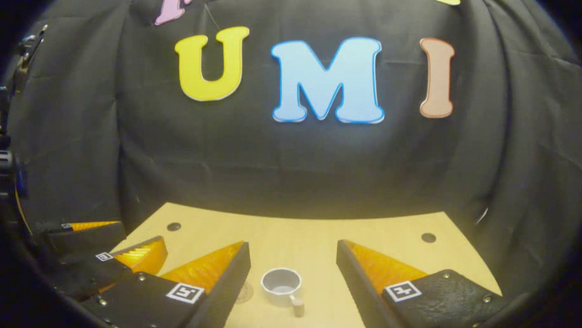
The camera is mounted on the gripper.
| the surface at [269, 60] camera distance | 22.4 inches |
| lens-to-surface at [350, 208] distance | 29.0 inches |
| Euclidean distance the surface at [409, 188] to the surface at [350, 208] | 9.9 inches |
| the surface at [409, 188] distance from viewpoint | 26.9 inches |
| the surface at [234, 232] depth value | 25.0 inches |
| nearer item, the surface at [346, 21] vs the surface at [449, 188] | the surface at [346, 21] |
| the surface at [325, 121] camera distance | 24.6 inches |
